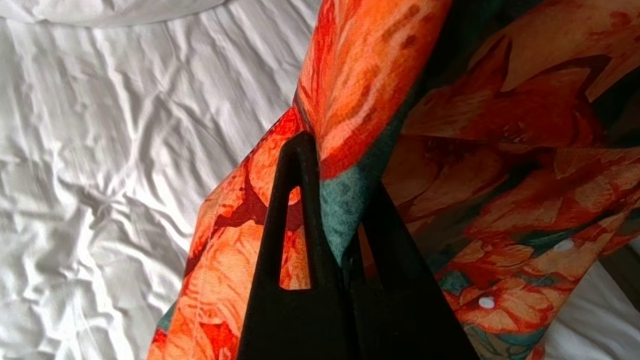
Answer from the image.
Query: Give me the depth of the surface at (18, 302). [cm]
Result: 50.2 cm
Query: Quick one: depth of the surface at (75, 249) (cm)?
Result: 55.1 cm
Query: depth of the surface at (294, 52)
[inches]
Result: 32.7 in
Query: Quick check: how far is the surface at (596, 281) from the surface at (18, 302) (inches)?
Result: 30.0 in
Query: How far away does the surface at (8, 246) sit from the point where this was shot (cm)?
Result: 53.0 cm
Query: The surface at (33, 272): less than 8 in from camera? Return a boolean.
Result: false
